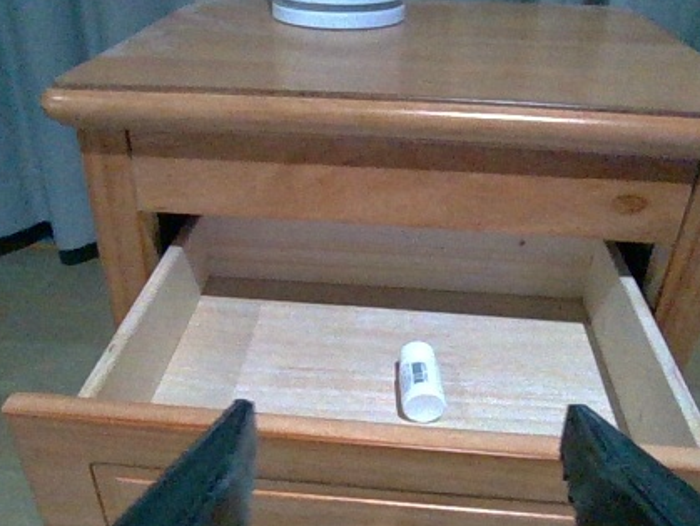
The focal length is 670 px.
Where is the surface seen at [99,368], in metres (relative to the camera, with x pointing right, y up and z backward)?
(-0.140, -0.059, -0.370)

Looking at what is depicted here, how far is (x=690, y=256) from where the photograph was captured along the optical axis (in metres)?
0.450

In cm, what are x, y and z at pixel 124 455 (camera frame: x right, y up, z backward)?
(-10.4, -8.9, -30.4)

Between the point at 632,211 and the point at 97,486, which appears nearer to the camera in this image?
the point at 97,486

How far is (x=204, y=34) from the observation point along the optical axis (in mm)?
569

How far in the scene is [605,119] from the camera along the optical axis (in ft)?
1.315

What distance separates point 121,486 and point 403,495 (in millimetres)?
135

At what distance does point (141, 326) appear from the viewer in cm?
42.7

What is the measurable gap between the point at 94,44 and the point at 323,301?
0.654m

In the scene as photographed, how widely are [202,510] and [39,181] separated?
117.0cm

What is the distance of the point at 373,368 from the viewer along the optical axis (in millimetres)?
485

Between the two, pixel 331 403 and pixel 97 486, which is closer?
pixel 97 486

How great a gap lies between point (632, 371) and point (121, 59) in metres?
0.418

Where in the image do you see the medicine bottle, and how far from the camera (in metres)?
(421, 379), 0.441 metres

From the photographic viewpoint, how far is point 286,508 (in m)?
0.314

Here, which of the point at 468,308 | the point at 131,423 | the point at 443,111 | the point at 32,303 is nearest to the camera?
the point at 131,423

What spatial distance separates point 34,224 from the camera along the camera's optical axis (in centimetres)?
117.5

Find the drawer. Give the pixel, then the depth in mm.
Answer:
[314, 438], 290 mm

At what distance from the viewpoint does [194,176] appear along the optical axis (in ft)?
1.481
